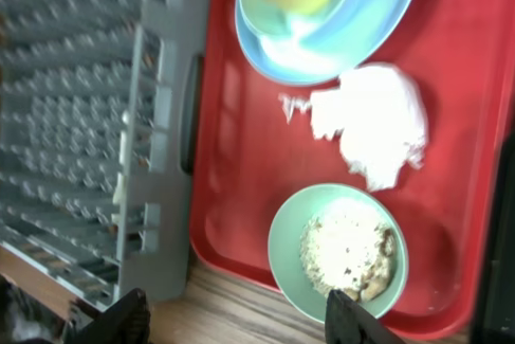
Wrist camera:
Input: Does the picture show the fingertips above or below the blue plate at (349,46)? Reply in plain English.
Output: In the picture, the fingertips are below the blue plate at (349,46).
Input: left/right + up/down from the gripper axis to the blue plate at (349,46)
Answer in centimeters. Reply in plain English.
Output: Shift 10.3 cm right and 5.1 cm up.
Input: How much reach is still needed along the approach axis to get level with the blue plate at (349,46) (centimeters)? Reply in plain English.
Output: 27.0 cm ahead.
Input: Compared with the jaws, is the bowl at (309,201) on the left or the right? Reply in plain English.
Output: Right, no doubt.
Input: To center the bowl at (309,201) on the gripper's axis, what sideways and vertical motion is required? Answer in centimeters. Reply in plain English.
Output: Go 6.7 cm right and 8.4 cm down.
